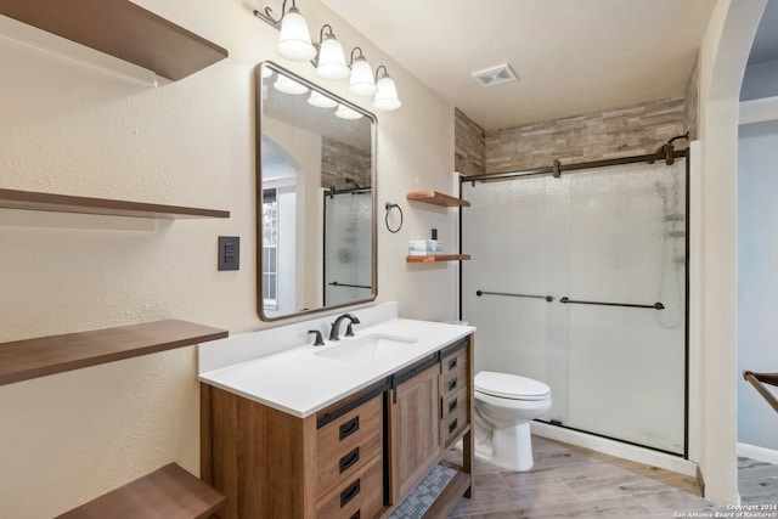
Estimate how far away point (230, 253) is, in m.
1.316
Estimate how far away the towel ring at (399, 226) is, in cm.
218.0
